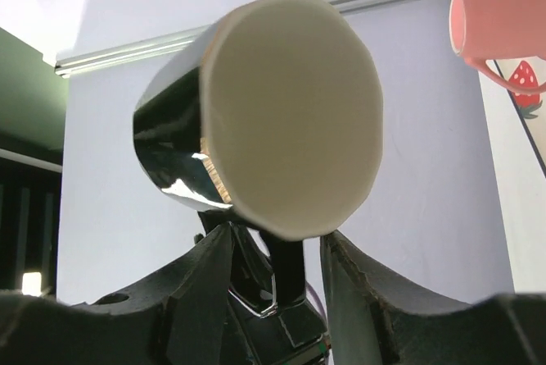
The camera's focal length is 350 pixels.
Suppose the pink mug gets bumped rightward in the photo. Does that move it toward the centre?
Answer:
No.
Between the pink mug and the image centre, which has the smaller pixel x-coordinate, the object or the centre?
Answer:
The centre.
